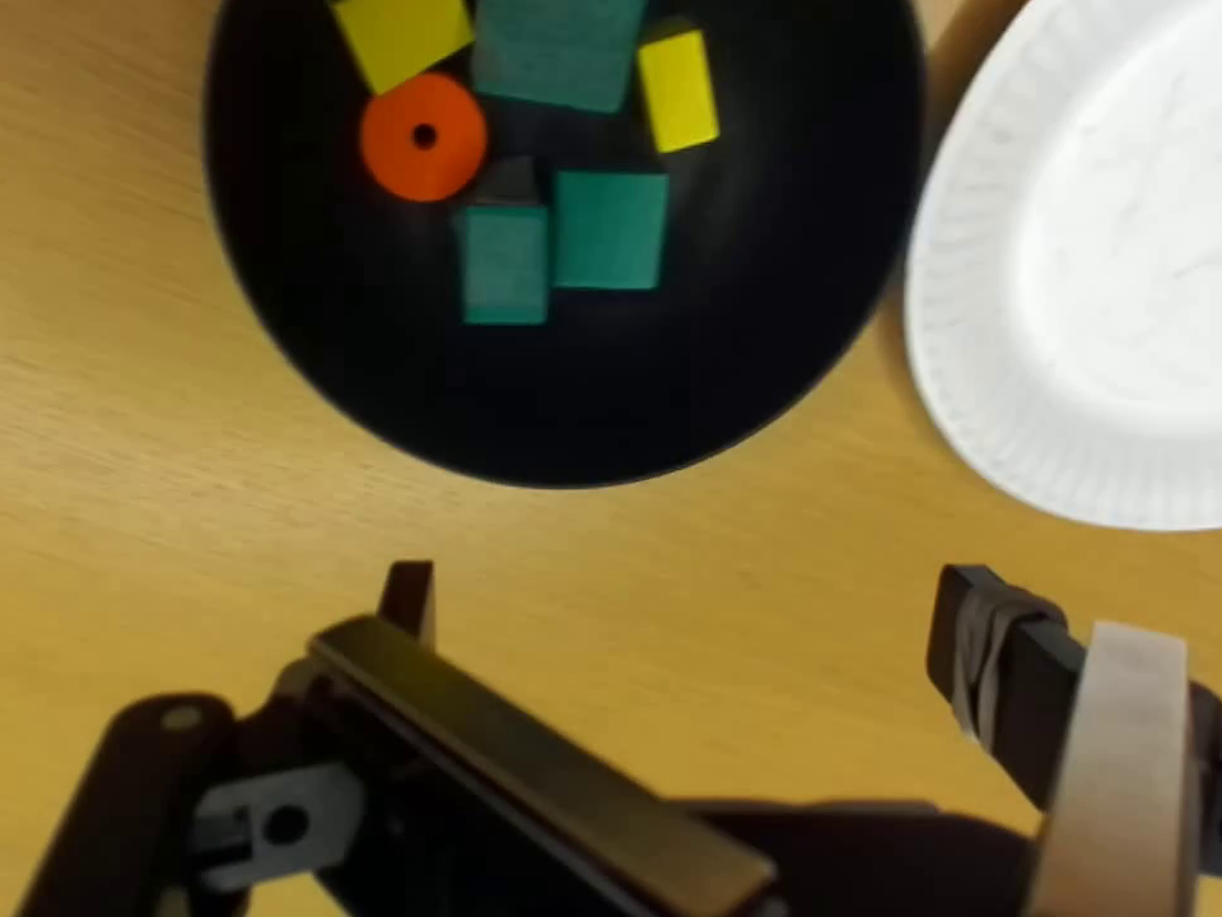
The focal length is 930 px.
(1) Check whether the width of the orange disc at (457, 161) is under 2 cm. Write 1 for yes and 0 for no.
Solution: 0
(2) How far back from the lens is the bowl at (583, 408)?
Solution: I'd say 29.2 cm.
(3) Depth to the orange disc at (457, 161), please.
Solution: Close to 27.0 cm.
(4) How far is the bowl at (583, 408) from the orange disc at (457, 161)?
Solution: I get 8.3 cm.
